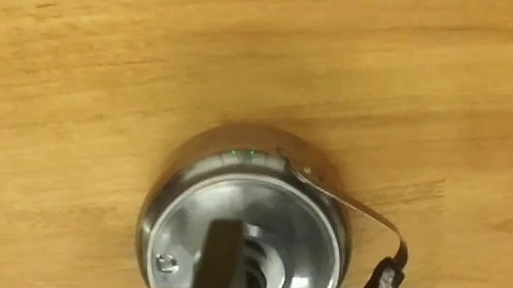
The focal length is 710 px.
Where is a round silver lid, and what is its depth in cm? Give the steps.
Location: (238, 187)
Edges: (157, 192), (338, 285)
Size in the image = √((338 − 157)² + (285 − 192)²) = 203 px
Actual size ≈ 10.1 cm
Depth = focal length × actual size / size in the image = 710 × 10.1 / 203 = 35.3 cm
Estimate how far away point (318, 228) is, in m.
0.34
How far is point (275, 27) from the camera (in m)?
0.39
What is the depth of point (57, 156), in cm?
40.5
